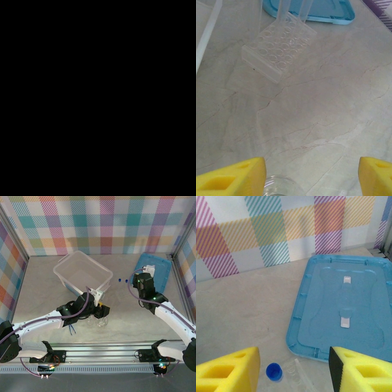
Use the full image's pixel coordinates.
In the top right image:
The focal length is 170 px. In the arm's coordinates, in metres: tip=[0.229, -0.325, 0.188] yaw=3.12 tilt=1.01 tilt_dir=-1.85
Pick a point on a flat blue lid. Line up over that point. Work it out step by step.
Flat blue lid: at (317, 9)
Spot straight below the gripper: (266, 183)
Offset right in the picture ~ 0.077 m
Offset up in the picture ~ 0.391 m
Picture right, in the arm's axes = (cos(yaw), sin(yaw)) = (cos(3.12), sin(3.12)) = (-1.000, 0.022)
Picture up, in the arm's axes = (-sin(yaw), cos(yaw)) = (-0.022, -1.000)
Move = offset right * picture right + offset up * picture up = 0.077 * (-1.000, 0.022) + 0.391 * (-0.022, -1.000) = (-0.086, -0.389) m
Goal = tip + move = (0.229, -0.325) + (-0.086, -0.389) = (0.143, -0.714) m
Length of the move = sqrt((-0.086)**2 + (-0.389)**2) = 0.398 m
Lined up to begin with (within 0.02 m)? 0.398 >= 0.02, so no
